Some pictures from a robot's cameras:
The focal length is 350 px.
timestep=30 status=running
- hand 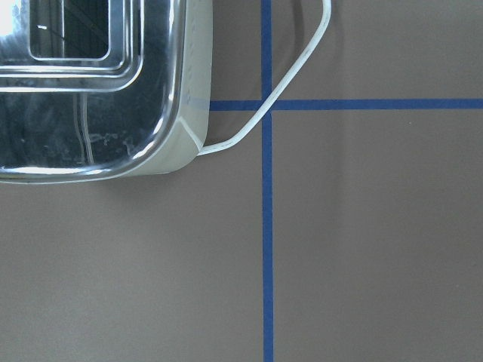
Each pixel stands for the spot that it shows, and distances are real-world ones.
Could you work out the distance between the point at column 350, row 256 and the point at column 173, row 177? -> Roughly 7.6 inches
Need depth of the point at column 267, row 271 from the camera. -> Roughly 13.9 inches
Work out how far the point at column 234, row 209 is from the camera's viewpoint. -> Roughly 13.8 inches
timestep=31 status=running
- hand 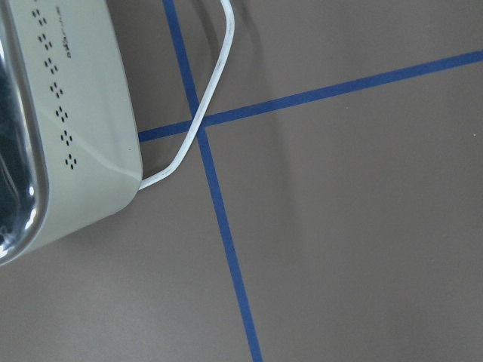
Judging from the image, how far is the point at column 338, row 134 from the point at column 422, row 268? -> Roughly 6.2 inches
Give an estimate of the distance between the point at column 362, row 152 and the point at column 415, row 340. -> Roughly 7.8 inches
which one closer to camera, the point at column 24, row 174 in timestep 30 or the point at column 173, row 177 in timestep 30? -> The point at column 24, row 174 in timestep 30
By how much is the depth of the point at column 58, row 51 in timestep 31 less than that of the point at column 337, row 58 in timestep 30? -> 5.5 inches
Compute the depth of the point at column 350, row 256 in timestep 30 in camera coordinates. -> Roughly 13.9 inches
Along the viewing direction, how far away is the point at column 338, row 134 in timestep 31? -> Roughly 13.1 inches
